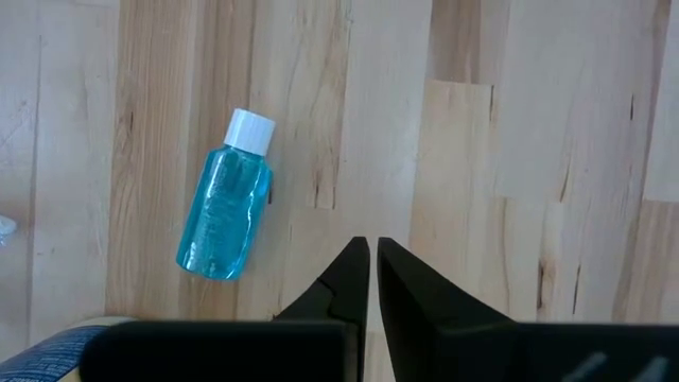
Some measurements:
True or false: the white cap at (250, 127) is not larger than the small blue bottle at (229, 200) in real life?
=> true
In standard image coordinates, where y grows downward, which of the small blue bottle at (229, 200) or the white cap at (250, 127) has the smaller y value?
=> the white cap
In a smallest-to-largest lineup, would putting the white cap at (250, 127) after the small blue bottle at (229, 200) be a mistake?
=> yes
If this image loads line by line from the bottom up, which of the small blue bottle at (229, 200) or the white cap at (250, 127) appears on screen first?
=> the small blue bottle
